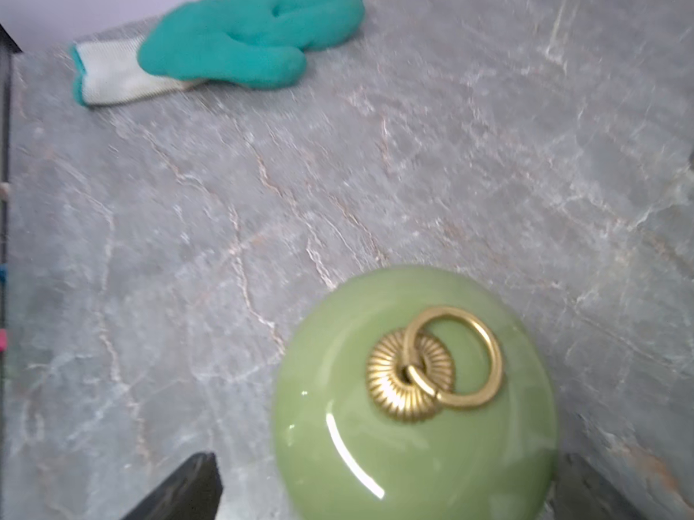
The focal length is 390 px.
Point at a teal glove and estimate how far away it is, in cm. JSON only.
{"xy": [237, 38], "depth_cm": 29.3}
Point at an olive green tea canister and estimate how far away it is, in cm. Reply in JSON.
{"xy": [418, 427], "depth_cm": 8.9}
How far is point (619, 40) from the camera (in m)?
0.31
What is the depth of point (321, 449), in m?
0.09
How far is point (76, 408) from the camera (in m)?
0.18
